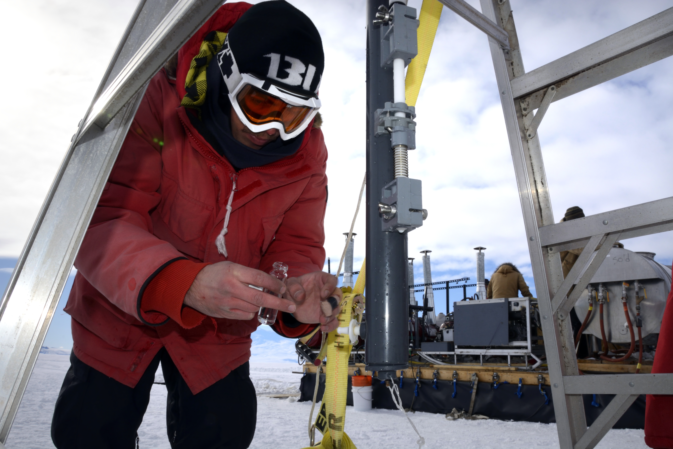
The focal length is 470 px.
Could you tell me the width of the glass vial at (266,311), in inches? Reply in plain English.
The glass vial at (266,311) has a width of 1.5 in.

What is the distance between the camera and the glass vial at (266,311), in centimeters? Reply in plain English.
The camera is separated from the glass vial at (266,311) by 109.3 cm.

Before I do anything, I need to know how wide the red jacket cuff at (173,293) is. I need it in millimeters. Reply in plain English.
For the red jacket cuff at (173,293), the width is 130 mm.

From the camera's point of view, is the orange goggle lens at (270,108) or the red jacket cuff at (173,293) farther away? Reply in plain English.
Of the red jacket cuff at (173,293) and the orange goggle lens at (270,108), the more distant from the viewpoint is the orange goggle lens.

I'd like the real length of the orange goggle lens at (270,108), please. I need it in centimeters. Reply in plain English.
Measured end to end, the orange goggle lens at (270,108) is approximately 18.1 cm.

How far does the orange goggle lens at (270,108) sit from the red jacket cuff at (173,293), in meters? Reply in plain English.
Going straight from the red jacket cuff at (173,293) to the orange goggle lens at (270,108) covers 0.534 m.

